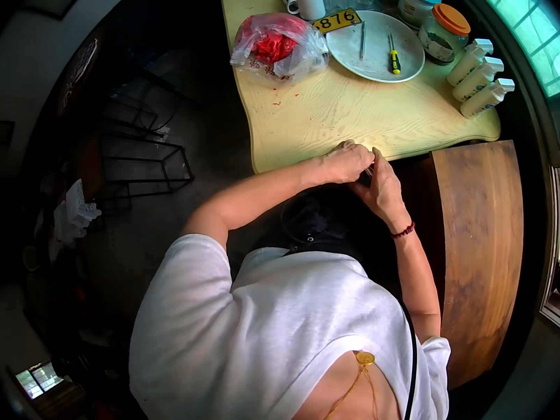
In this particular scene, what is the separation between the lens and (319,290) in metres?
0.221

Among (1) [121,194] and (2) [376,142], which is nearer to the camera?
(2) [376,142]

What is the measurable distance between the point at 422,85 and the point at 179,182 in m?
1.685

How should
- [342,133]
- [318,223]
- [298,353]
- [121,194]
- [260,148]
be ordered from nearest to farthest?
1. [298,353]
2. [342,133]
3. [260,148]
4. [318,223]
5. [121,194]

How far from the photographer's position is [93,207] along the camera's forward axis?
130.8 cm

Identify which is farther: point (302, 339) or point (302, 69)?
point (302, 69)

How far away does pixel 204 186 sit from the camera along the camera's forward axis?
151.7 centimetres

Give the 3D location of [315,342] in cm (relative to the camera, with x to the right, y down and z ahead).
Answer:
(3.2, 12.0, 16.7)

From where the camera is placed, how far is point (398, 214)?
0.317 metres

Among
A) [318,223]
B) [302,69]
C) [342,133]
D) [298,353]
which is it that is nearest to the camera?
[298,353]

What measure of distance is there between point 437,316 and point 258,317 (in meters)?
0.336

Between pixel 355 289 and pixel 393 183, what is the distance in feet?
0.627

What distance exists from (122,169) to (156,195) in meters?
0.516

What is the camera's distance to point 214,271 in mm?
224

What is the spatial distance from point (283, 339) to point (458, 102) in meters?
0.762

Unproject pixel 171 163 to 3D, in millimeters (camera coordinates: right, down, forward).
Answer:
(-895, -381, 1591)

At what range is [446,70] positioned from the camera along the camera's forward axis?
433 millimetres

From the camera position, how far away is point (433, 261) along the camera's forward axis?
1.597 ft

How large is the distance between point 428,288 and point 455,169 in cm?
29.7

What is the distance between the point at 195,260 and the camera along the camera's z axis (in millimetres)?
220

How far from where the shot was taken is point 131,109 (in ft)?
5.576

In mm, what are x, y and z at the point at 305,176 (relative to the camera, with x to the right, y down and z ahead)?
(40, -53, 334)

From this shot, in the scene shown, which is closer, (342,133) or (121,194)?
(342,133)
